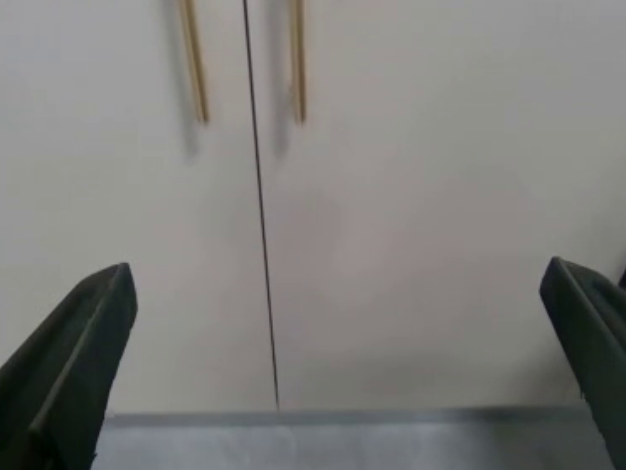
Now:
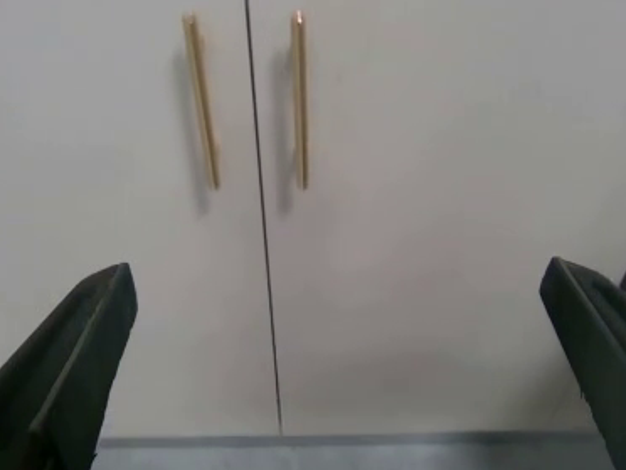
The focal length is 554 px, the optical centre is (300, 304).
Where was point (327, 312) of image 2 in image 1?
[327, 274]
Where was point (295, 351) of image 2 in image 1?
[293, 318]
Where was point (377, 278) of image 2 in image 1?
[381, 235]
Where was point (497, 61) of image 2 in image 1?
out of view
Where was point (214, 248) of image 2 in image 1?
[205, 200]
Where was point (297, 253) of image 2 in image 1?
[294, 206]
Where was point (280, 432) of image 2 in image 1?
[278, 408]
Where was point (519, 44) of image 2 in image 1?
out of view
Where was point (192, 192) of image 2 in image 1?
[181, 136]
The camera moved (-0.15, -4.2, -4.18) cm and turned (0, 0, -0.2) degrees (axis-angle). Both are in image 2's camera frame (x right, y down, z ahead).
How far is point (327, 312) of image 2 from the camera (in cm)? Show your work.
Same point in image 1: (327, 274)
Lens distortion: small
Corrected for the turn = (327, 274) rotated by (0, 0, 0.2) degrees = (327, 274)
Shift in y = 274 - 312 = -38 px
Pixels from centre = 274 - 304 = -30 px
Depth = (focal length * move down - pixels from centre * move ahead) / shift = (554 * (-4.2) - (-30) * (-4.18)) / (-38) = (-2326.8 - 125.4) / (-38) = -2452.2 / (-38) = 64.5 cm
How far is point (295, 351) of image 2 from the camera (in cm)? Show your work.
Same point in image 1: (293, 318)
Lens distortion: small
Corrected for the turn = (293, 318) rotated by (0, 0, 0.2) degrees = (293, 318)
Shift in y = 318 - 351 = -33 px
Pixels from centre = 318 - 304 = 14 px
Depth = (focal length * move down - pixels from centre * move ahead) / shift = (554 * (-4.2) - 14 * (-4.18)) / (-33) = (-2326.8 - (-58.52)) / (-33) = -2268.28 / (-33) = 68.7 cm
